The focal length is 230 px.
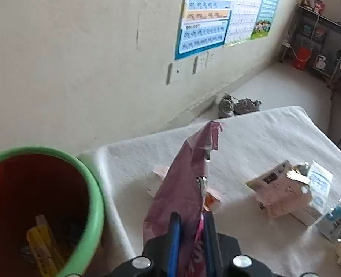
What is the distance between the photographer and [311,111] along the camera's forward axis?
151.2cm

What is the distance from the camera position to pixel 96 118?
0.647m

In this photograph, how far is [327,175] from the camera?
324mm

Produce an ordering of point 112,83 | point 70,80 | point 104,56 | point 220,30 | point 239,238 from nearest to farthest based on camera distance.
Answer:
point 239,238, point 70,80, point 104,56, point 112,83, point 220,30

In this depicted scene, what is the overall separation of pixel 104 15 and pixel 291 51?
239.3cm

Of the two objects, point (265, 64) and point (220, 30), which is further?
point (265, 64)

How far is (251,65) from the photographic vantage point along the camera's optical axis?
160.2cm

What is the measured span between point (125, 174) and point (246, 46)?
129.4 centimetres

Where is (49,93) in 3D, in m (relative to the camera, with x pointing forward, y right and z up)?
(0.468, -0.284, 0.111)

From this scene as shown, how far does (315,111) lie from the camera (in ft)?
4.992

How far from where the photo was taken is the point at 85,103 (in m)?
0.580

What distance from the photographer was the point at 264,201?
290 millimetres

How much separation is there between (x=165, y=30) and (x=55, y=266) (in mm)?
706

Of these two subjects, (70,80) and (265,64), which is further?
(265,64)

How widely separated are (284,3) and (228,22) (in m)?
1.012

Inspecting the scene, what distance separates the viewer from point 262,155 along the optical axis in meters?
0.398

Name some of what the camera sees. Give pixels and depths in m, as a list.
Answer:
- pink bag (185, 189): 0.120 m
- table (272, 138): 0.443 m
- green-rimmed red bin (28, 225): 0.366 m
- yellow wrapper (43, 248): 0.334 m

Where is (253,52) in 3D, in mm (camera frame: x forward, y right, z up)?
(1482, 587, 648)
